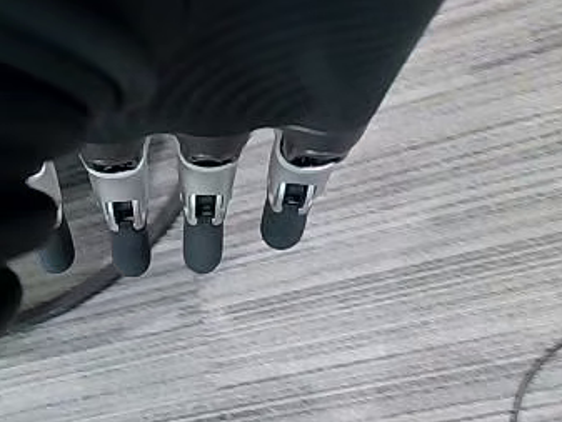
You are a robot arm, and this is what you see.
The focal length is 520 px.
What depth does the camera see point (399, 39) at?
8.9 centimeters

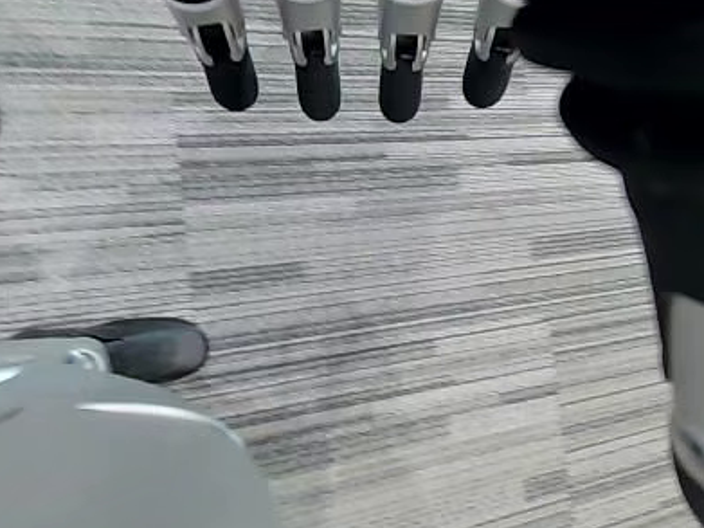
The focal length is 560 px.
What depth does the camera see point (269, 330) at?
67.2 centimeters

